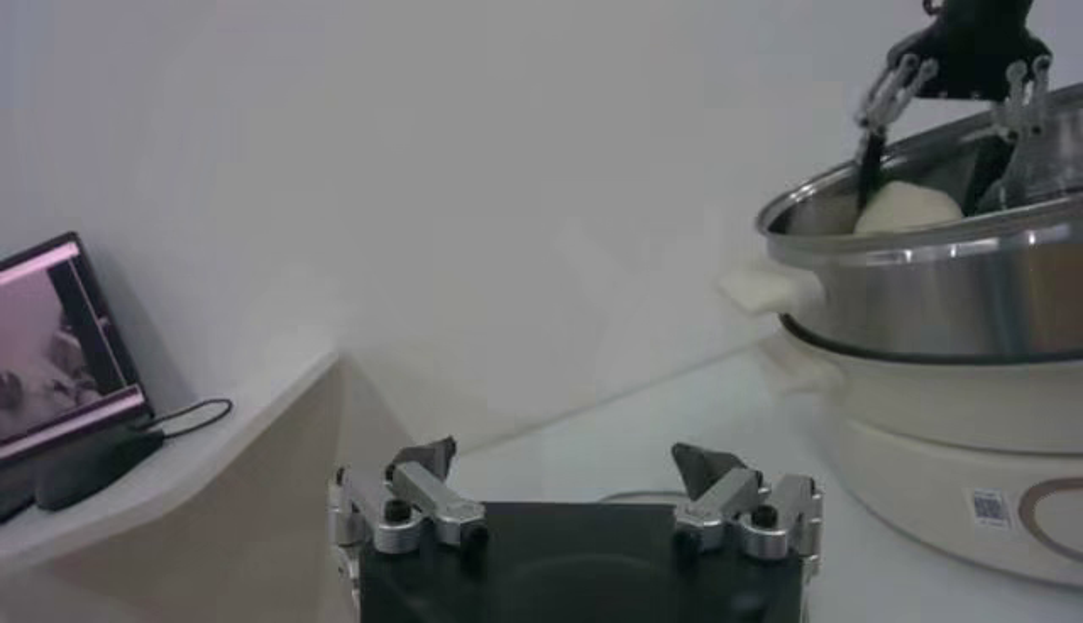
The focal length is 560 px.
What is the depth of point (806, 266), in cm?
33.9
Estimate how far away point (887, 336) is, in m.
0.309
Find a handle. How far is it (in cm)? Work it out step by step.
Location: (769, 288)
Edge pixels: (720, 288), (819, 283)
Size in pixels = √((819 − 720)² + (288 − 283)²) = 99 px
True size ≈ 6.6 cm
Distance = focal length × true size ÷ size in pixels = 560 × 6.6 ÷ 99 = 37.3 cm
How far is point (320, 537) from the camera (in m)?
0.801
